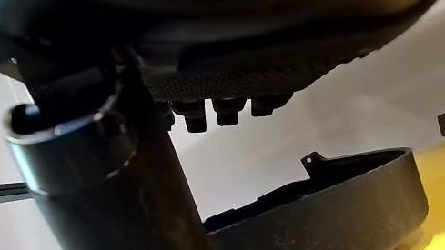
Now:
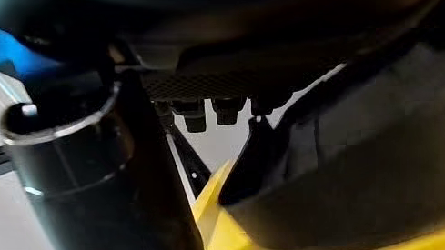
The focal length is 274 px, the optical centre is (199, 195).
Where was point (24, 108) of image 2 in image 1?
on the gripper
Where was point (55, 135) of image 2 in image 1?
on the gripper
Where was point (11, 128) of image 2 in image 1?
on the gripper
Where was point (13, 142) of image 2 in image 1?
on the gripper
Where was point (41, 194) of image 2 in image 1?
on the gripper
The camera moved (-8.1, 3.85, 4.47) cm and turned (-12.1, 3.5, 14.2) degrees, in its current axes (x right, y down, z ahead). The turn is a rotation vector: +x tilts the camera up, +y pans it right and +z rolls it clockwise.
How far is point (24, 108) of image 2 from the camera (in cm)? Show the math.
In image 1: it moves with the camera, so can't triangulate
Estimated depth ≈ 5.3 cm
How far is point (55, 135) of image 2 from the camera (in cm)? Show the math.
In image 1: it moves with the camera, so can't triangulate
Estimated depth ≈ 4.6 cm
